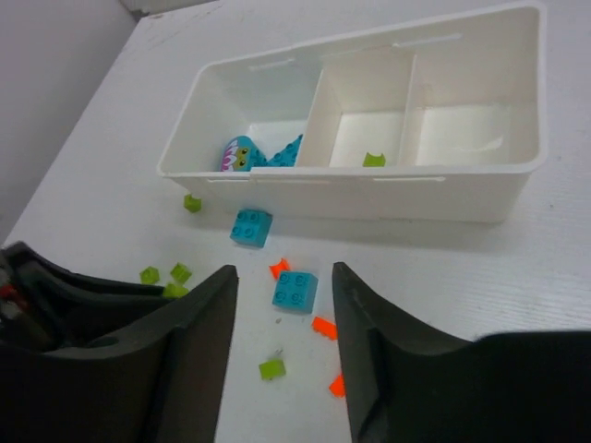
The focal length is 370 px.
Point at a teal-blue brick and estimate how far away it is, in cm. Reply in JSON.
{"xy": [295, 291], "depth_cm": 31.6}
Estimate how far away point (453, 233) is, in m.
0.300
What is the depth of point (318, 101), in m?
0.339
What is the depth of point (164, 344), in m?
0.072
